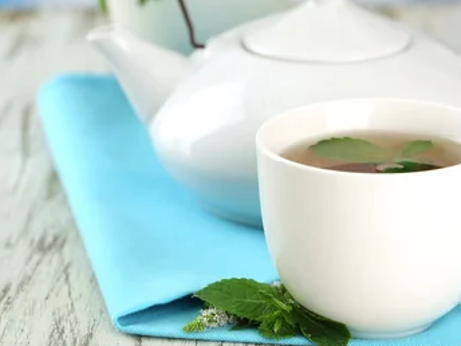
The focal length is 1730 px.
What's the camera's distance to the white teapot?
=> about 30.0 inches
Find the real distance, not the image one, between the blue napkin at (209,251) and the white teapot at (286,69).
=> about 3.4 inches
